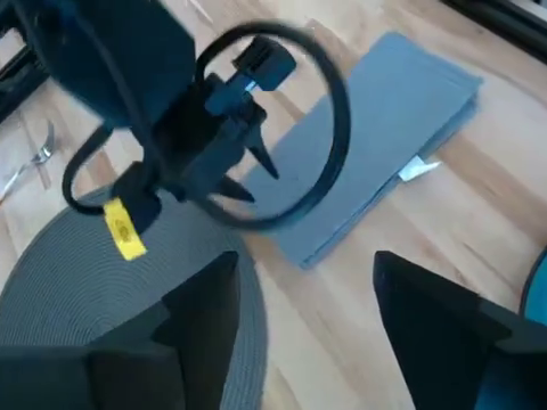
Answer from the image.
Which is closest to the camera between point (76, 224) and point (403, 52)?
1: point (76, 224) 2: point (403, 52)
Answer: 2
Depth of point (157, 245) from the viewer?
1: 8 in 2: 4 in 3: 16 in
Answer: 3
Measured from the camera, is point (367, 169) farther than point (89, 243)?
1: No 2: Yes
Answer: 1
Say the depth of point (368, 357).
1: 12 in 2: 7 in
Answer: 1
